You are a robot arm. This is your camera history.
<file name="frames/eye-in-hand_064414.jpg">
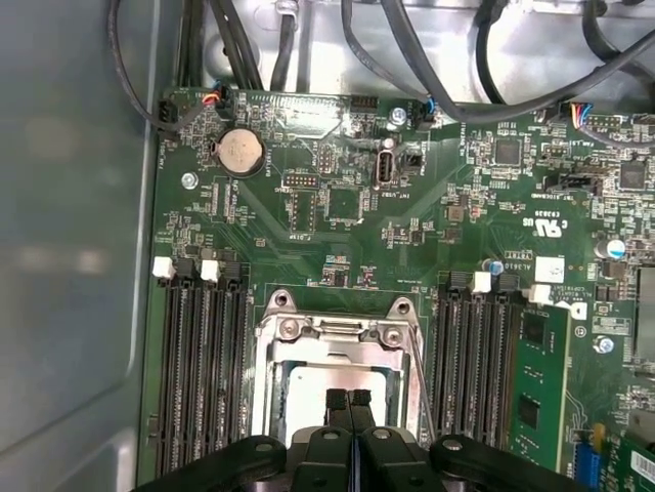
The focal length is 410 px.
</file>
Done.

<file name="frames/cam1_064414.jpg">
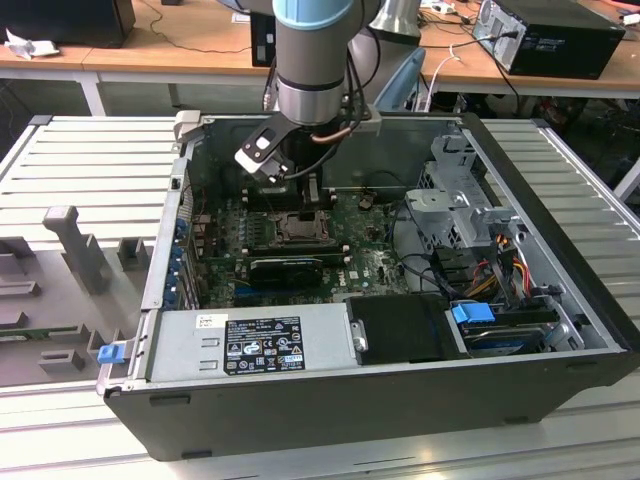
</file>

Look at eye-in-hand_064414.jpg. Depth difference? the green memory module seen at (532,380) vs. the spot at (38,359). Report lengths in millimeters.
43 mm.
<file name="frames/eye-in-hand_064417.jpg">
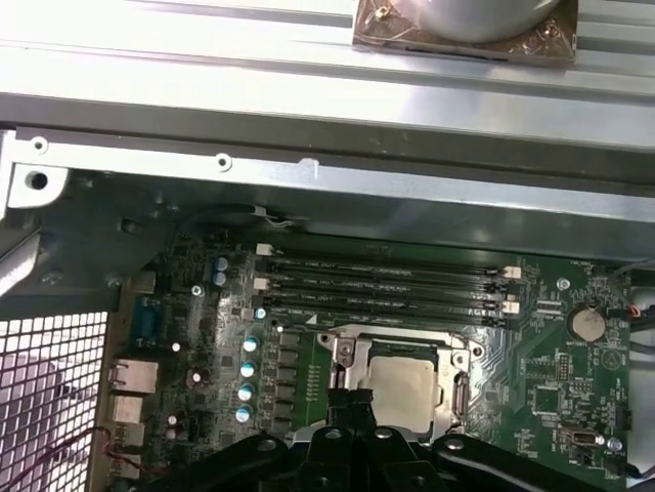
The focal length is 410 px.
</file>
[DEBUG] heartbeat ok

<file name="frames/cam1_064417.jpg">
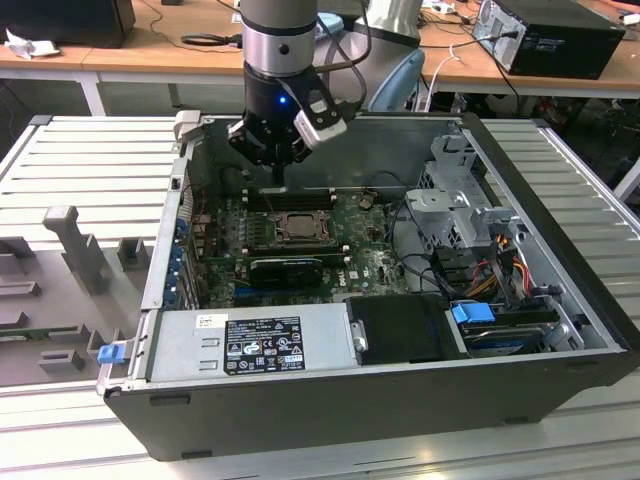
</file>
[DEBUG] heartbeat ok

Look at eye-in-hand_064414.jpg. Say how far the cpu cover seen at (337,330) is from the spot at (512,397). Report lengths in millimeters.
82 mm.
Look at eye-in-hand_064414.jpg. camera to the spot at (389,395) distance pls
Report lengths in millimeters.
183 mm.
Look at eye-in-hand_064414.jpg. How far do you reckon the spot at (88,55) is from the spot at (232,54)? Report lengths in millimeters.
76 mm.
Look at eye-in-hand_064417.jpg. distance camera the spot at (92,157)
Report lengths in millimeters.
108 mm.
